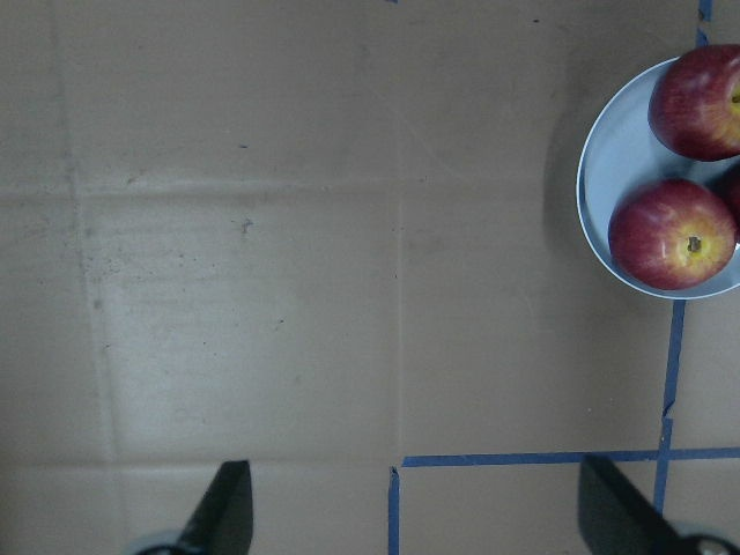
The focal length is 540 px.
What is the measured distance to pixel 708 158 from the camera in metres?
0.376

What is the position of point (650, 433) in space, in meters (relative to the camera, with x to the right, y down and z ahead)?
(0.244, 0.135, 0.469)

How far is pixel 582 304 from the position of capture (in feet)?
1.461

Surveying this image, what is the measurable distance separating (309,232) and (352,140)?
0.262ft

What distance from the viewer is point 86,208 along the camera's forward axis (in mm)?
422

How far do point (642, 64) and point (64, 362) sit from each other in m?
0.520

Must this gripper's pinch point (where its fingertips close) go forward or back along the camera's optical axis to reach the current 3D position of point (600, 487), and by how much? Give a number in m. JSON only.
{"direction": "back", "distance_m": 0.030}

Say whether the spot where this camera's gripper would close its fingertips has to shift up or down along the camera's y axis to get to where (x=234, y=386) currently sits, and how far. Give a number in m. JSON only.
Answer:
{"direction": "down", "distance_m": 0.033}

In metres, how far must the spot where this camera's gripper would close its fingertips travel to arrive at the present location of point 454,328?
0.294

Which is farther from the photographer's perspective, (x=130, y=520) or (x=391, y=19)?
(x=130, y=520)

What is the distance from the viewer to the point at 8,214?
16.61 inches

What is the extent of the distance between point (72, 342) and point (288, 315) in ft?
0.592

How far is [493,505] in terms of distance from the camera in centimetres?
48.1

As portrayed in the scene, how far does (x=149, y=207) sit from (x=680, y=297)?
0.427m

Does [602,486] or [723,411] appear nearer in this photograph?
[602,486]

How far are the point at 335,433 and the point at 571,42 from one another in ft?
1.202

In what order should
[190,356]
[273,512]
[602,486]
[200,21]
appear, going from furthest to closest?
[273,512] > [190,356] > [200,21] > [602,486]

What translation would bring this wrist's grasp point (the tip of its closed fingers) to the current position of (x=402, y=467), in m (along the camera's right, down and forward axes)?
(0.015, 0.108, 0.311)

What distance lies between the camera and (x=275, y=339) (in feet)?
1.465

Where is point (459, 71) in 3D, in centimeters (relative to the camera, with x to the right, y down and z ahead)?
(6.7, -15.8, 40.8)

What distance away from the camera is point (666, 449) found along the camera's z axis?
0.473m

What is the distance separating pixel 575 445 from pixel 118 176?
442 mm

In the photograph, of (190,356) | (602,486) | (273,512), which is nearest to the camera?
(602,486)

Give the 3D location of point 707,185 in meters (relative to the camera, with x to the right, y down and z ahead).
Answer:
(0.258, -0.072, 0.412)

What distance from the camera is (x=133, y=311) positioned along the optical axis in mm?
439

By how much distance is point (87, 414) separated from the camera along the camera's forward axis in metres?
0.455

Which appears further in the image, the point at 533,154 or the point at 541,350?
the point at 541,350
